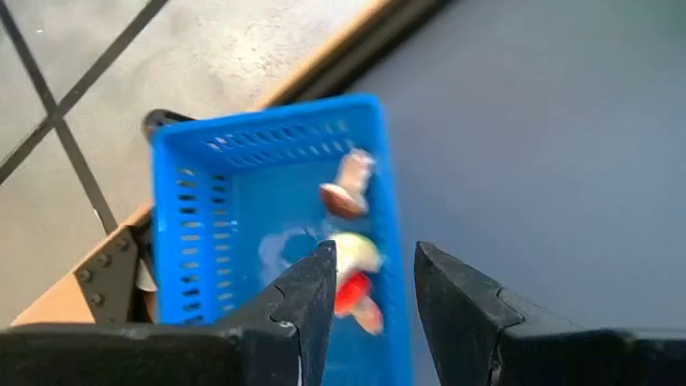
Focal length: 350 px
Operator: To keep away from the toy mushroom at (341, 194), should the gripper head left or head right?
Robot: right
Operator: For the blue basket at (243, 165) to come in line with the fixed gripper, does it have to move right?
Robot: yes
